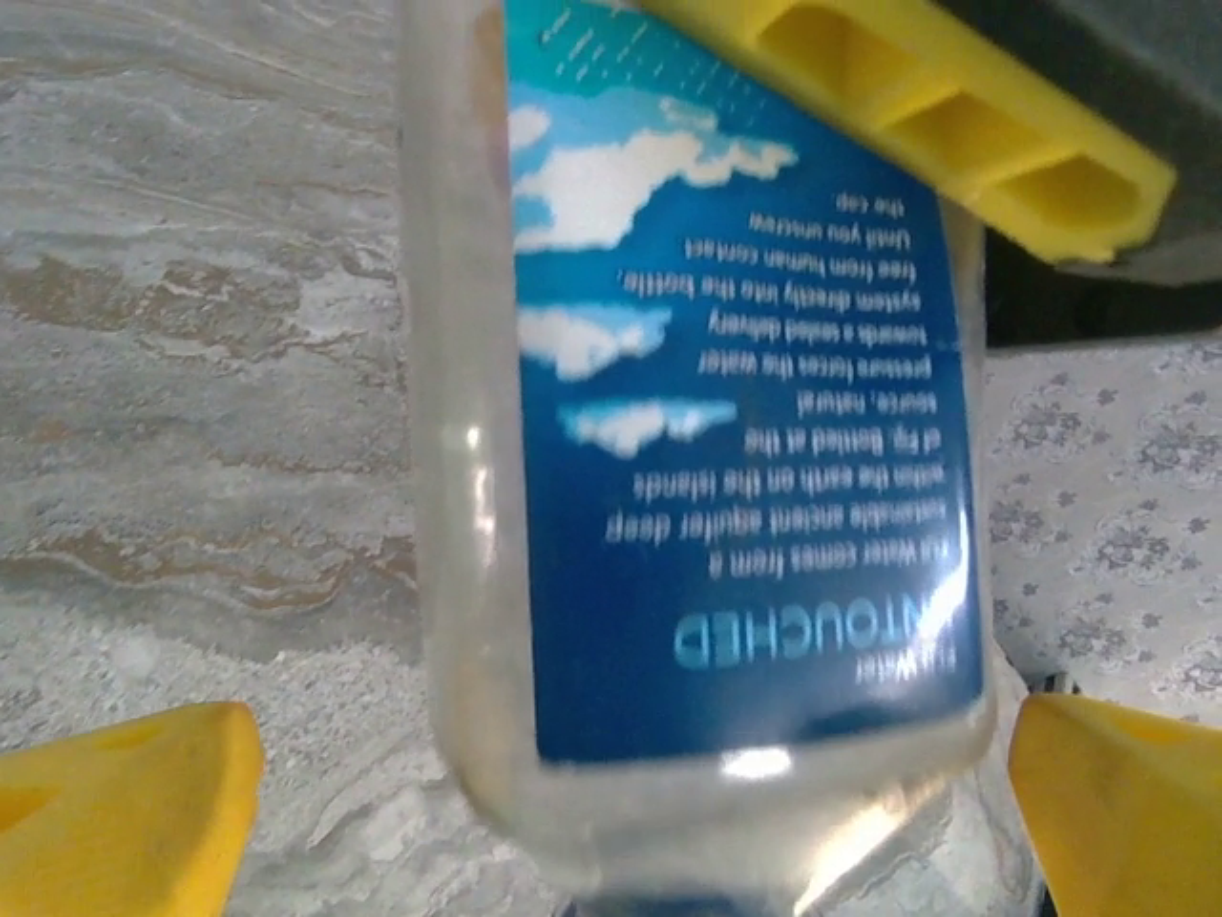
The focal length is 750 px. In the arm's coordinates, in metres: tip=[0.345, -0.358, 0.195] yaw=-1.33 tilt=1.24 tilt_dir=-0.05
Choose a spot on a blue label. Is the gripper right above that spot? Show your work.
Blue label: at (726, 421)
Where the gripper would land: (630, 741)
Error right in the picture ≈ -0.026 m, after correcting for the viewing angle (in raw pixels, the point is right of the landing spot)
Error up in the picture ≈ 0.007 m
Picture right, in the arm's axes = (cos(yaw), sin(yaw)) = (cos(-1.33), sin(-1.33)) = (0.238, -0.971)
Picture up, in the arm's axes = (-sin(yaw), cos(yaw)) = (0.971, 0.238)
Move = error right × picture right + error up × picture up = -0.026 × (0.238, -0.971) + 0.007 × (0.971, 0.238) = (0.001, 0.027) m
Goal = tip + move = (0.345, -0.358) + (0.001, 0.027) = (0.346, -0.331) m
Length of the move = √(0.001² + 0.027²) = 0.027 m
Lined up (within 0.02 m)? 0.027 ≥ 0.02, so no
